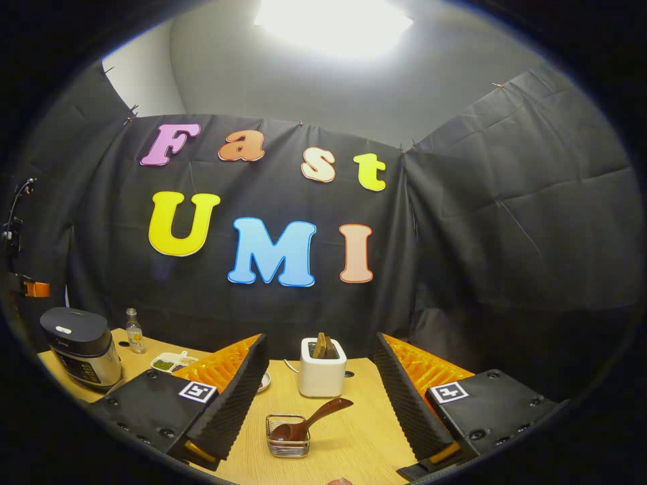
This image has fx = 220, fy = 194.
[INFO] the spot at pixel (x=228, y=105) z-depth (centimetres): 199
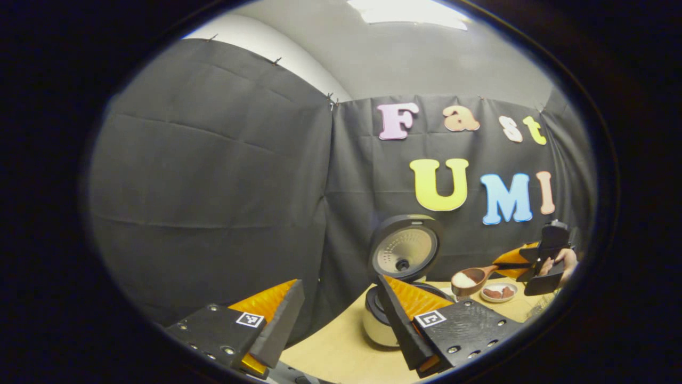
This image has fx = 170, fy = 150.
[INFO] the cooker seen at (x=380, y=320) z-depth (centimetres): 31
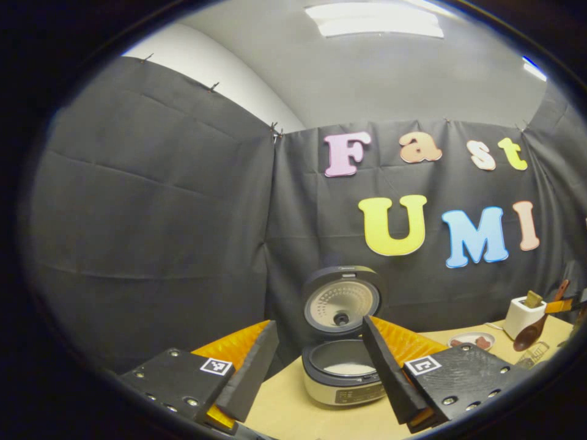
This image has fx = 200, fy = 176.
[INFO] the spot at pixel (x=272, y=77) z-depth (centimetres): 214
